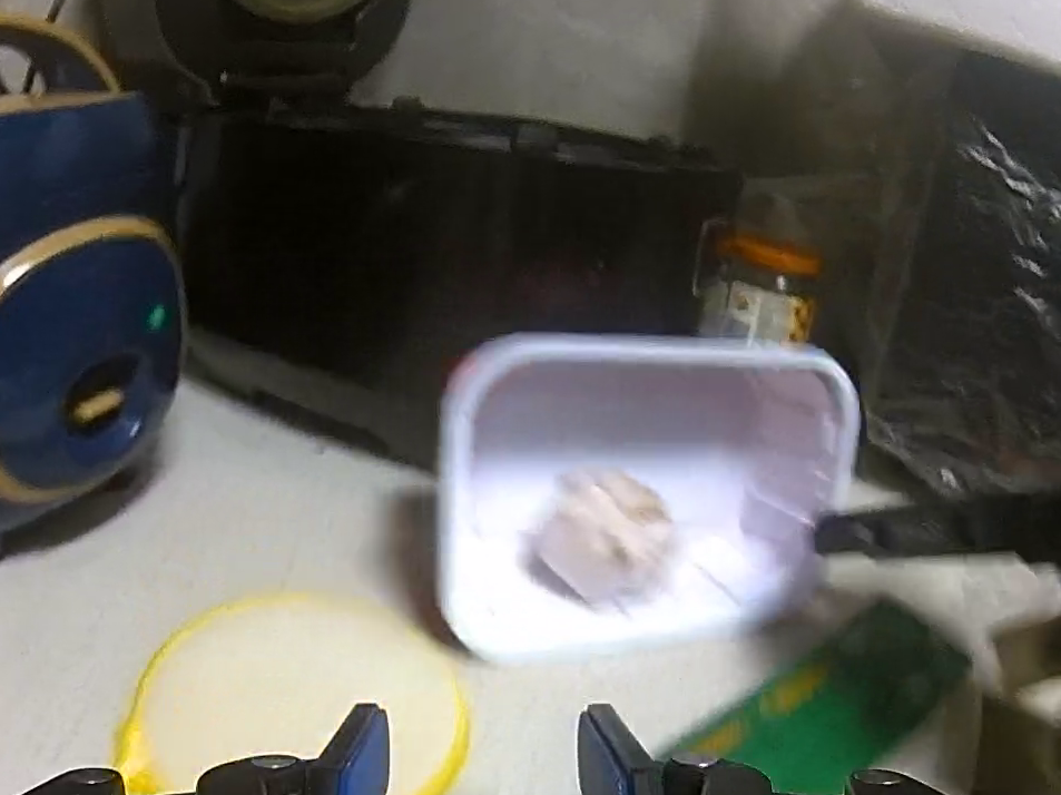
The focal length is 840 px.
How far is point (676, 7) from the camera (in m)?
0.53
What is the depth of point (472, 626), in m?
0.30
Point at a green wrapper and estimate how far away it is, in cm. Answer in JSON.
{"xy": [838, 709], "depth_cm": 28.6}
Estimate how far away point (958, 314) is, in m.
0.40
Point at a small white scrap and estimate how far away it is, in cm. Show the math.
Position in the image: (602, 543)
Endpoints: (581, 599), (634, 479)
Apparent span = sqrt((634 - 581)^2 + (599 - 479)^2) = 131 px
Physical span ≈ 5.0 cm
Depth = focal length * physical span / apparent span = 840 * 5.0 / 131 = 32.1 cm
